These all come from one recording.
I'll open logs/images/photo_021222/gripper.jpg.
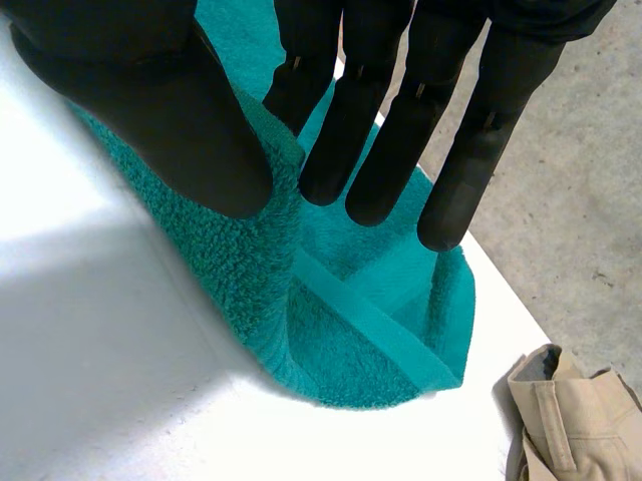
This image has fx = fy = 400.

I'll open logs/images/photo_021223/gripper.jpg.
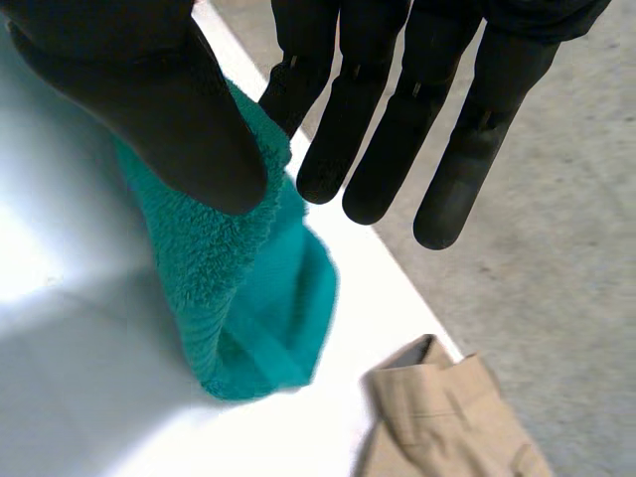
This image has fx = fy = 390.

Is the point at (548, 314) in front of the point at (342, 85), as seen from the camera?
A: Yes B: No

B

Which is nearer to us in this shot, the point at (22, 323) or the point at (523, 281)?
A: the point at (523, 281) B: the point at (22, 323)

B

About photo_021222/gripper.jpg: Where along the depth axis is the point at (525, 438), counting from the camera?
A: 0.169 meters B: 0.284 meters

B

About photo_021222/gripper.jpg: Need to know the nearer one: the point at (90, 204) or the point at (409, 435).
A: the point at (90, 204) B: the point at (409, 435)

A

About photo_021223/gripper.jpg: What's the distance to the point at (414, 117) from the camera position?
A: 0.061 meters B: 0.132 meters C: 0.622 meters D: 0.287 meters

B

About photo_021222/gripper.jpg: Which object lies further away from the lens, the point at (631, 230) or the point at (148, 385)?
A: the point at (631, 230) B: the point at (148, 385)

A

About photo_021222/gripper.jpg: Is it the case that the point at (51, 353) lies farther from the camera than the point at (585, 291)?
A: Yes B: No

B

